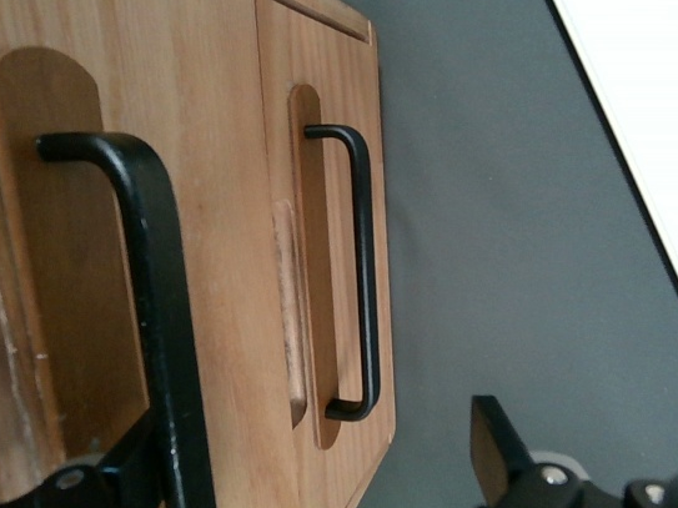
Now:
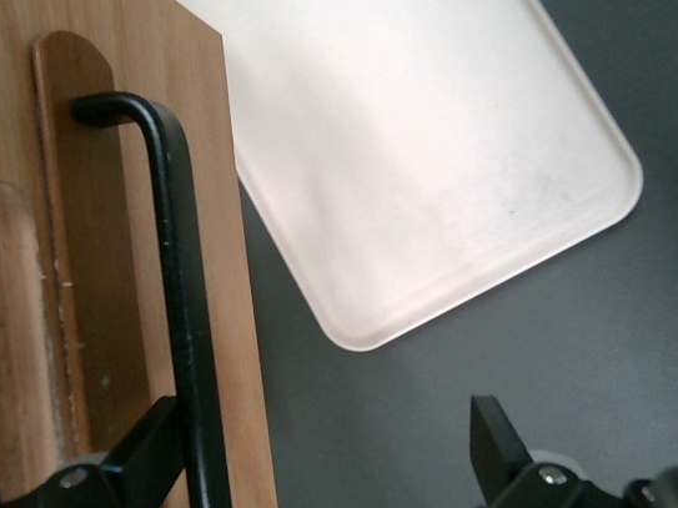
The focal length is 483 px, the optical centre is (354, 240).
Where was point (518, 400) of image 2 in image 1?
out of view
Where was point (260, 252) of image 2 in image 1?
[609, 202]
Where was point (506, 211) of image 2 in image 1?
out of view
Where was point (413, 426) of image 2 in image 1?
out of view
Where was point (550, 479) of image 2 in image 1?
on the gripper
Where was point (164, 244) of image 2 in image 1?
moved
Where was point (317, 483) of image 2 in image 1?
hidden
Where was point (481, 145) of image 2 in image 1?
out of view
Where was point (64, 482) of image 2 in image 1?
on the gripper
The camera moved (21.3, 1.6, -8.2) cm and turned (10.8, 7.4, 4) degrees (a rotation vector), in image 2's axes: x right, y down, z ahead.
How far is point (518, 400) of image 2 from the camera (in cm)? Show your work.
Match in image 1: out of view, so can't triangulate
Estimated depth: about 37.4 cm
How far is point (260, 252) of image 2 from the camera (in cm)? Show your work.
Match in image 1: (609, 202)
Lens distortion: small
With the camera's turn undone = (609, 202) rotated by (-10.8, -7.4, -4) degrees = (534, 278)
Shift in x = 534 - 260 = 274 px
Pixels from centre = 534 - 354 = 180 px
Depth = (focal length * move right - pixels from centre * move ahead) / shift = (483 * 21.3 - 180 * (-8.2)) / 274 = (10287.9 - (-1476)) / 274 = 11763.9 / 274 = 42.9 cm
